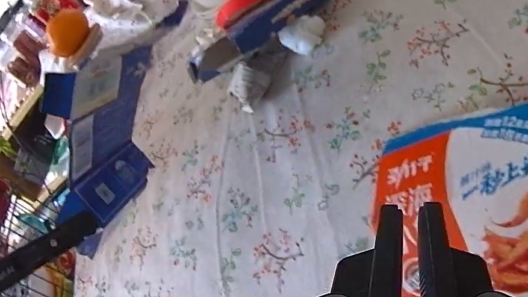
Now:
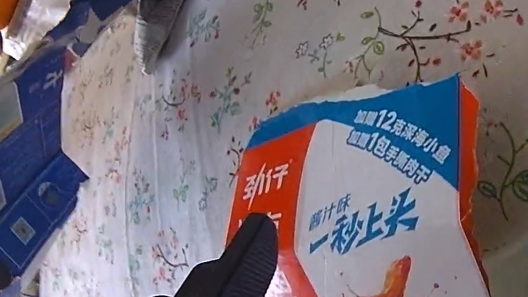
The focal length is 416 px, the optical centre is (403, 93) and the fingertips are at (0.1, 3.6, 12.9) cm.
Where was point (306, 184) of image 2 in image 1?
[450, 163]
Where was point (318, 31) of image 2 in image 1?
[431, 81]
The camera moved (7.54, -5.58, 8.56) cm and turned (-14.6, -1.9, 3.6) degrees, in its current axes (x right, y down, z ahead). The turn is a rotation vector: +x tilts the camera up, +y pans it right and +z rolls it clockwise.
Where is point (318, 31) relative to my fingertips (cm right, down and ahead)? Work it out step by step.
In image 1: (431, 81)
Lens distortion: small
Corrected for the turn = (431, 81) rotated by (14.6, 1.9, -3.6) degrees = (442, -31)
Disparity in x = 442 - 318 = 124 px
Pixels from centre = 442 - 403 = 39 px
Depth = (focal length · move right - pixels from centre · move ahead) / disparity = (416 · 7.54 - 39 · 8.56) / 124 = (3136.64 - 333.84) / 124 = 2802.8 / 124 = 22.6 cm
Right of the camera ≈ -4.8 cm
Down from the camera ≈ -3.4 cm
Offset = (right, down, depth) - fingertips = (-4.8, -3.4, 22.6) - (0.1, 3.6, 12.9) = (-4.9, -7.0, 9.7) cm
Between the fingers? no
